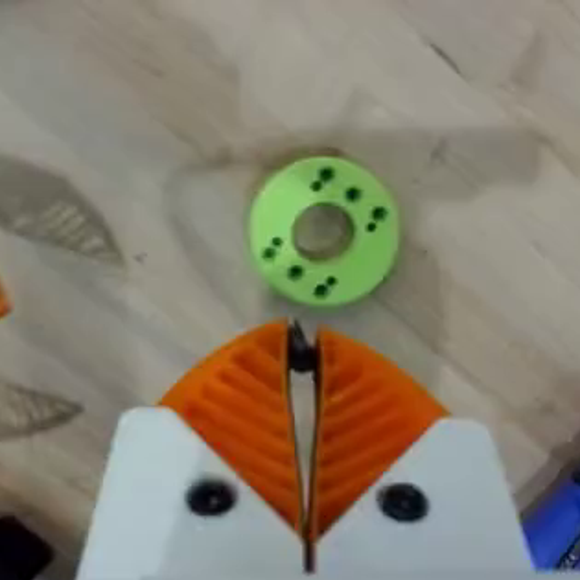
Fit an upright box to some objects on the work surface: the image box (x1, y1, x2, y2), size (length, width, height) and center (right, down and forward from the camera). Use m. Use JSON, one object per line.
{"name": "green round disc", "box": [249, 157, 400, 306], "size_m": [0.086, 0.083, 0.021], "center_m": [0.020, -0.036, 0.404]}

